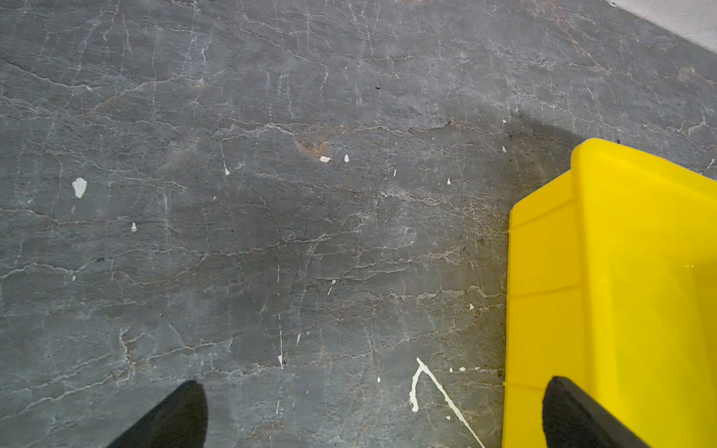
nearest to cam (point (477, 243)|point (316, 418)):
point (316, 418)
point (484, 439) observed depth (meters):
0.193
depth at point (23, 252) (meters):
0.176
point-to-point distance point (23, 252)–point (463, 68) (meters):
0.293
